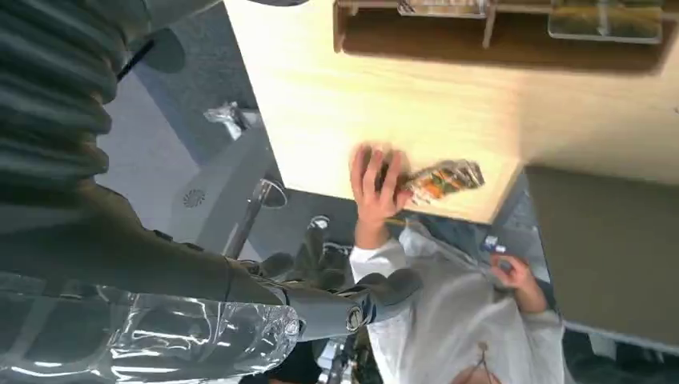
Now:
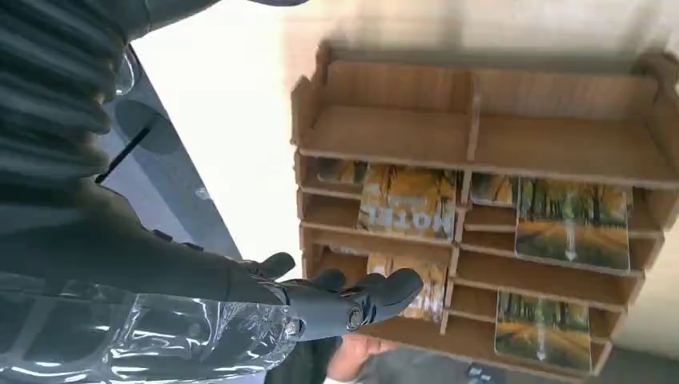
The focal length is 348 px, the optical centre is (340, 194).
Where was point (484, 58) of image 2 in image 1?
out of view
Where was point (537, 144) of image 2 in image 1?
out of view
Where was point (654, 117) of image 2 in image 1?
out of view
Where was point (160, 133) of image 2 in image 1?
[165, 48]
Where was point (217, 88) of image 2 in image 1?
out of view
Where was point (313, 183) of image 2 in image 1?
out of view
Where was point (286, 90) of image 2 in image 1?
out of view
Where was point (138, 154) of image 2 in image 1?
[143, 73]
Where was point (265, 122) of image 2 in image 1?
out of view
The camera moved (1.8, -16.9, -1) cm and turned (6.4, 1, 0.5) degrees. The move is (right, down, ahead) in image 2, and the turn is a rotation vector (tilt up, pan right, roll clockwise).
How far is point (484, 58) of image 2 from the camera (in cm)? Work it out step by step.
In image 1: out of view, so can't triangulate
Estimated depth ≈ 21.5 cm
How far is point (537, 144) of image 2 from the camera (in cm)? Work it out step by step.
In image 1: out of view, so can't triangulate
Estimated depth ≈ 19.4 cm
